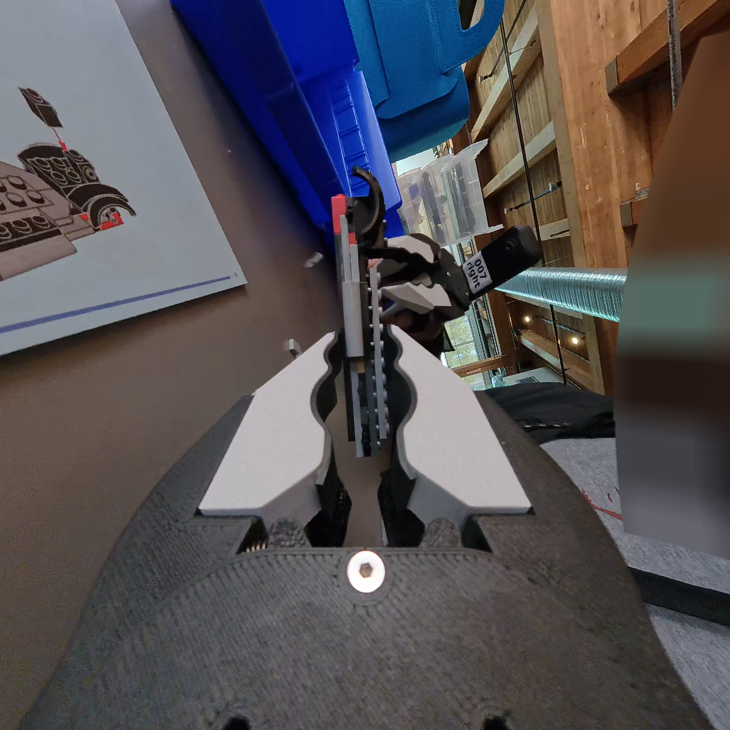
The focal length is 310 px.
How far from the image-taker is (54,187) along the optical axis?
85 millimetres

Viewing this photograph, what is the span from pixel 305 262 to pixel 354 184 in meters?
0.136

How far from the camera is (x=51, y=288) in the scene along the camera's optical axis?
0.253ft

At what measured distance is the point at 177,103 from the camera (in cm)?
15.8

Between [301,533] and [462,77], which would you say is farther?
[462,77]

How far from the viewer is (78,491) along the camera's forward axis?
0.072 metres

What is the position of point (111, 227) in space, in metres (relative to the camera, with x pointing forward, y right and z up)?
(0.099, -0.082, 0.044)

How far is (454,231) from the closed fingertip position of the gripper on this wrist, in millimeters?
1747

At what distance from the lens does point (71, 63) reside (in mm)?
102

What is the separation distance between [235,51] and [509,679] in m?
0.305

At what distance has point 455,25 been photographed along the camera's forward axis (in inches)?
18.06

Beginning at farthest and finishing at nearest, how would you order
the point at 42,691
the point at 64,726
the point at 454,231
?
1. the point at 454,231
2. the point at 42,691
3. the point at 64,726

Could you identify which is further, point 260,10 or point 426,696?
point 260,10

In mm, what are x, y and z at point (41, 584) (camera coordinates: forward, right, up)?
(62, -66, -45)

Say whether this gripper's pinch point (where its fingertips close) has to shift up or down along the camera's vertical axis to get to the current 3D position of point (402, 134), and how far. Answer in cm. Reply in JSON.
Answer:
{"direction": "up", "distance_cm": 38.9}

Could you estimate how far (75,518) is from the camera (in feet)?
0.231

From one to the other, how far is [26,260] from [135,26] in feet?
0.492

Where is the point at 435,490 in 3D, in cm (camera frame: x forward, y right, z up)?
(6.7, 1.5, -2.8)

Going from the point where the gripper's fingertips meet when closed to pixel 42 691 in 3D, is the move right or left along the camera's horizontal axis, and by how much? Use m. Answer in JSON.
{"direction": "left", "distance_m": 0.061}

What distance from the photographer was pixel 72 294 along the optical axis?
0.081m

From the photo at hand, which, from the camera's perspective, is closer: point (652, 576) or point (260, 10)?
point (260, 10)

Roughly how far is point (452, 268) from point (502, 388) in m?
0.225

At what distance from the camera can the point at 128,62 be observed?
12.9cm

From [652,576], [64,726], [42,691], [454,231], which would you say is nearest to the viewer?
[64,726]

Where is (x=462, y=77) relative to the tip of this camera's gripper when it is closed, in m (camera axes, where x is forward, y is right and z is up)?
(0.342, 0.158, 0.448)

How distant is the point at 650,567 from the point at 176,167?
0.384 metres
